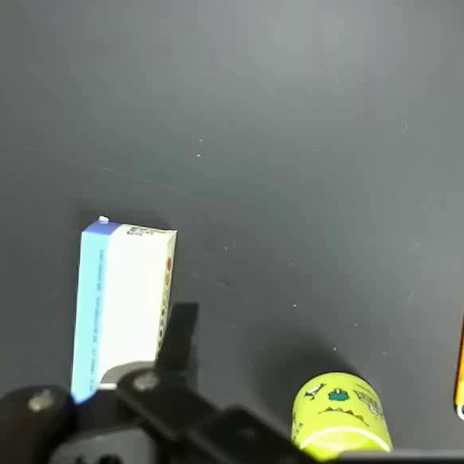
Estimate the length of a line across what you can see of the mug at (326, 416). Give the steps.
True size ≈ 7.9 cm
Edge pixels: (292, 421), (383, 409)
Size in pixels = √((383 - 292)² + (421 - 409)²) = 92 px
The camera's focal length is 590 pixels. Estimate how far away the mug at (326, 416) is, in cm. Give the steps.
Depth = focal length × true size / size in pixels = 590 × 7.9 / 92 = 50.7 cm
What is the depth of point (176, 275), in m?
0.538
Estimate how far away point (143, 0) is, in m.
0.470
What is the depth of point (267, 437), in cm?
9.2
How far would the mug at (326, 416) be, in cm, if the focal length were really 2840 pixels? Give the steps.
Depth = focal length × true size / size in pixels = 2840 × 7.9 / 92 = 243.9 cm
